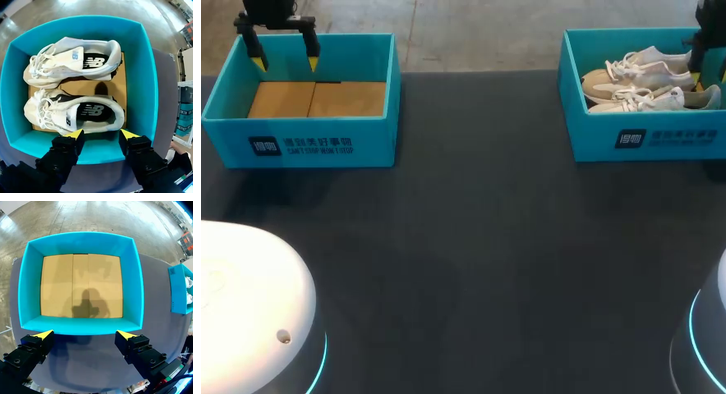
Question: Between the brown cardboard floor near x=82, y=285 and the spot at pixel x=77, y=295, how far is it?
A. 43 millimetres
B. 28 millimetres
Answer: A

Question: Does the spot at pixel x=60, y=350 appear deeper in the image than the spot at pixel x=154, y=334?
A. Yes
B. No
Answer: B

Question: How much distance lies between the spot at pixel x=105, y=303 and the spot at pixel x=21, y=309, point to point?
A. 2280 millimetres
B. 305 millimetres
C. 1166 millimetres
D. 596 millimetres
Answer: B

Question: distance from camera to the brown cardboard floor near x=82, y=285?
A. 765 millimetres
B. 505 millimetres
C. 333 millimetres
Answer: C

